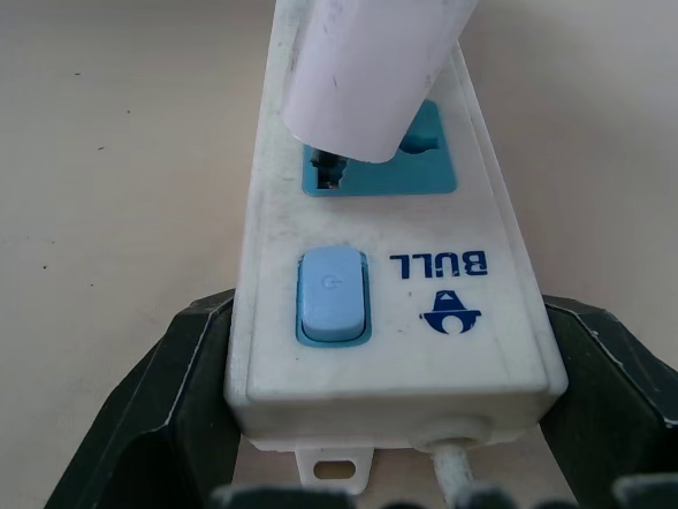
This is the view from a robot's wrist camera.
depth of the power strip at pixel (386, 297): 79 mm
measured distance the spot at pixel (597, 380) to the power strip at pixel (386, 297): 35 mm
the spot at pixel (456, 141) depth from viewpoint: 104 mm
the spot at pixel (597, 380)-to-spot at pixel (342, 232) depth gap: 20 mm
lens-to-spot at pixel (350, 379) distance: 70 mm
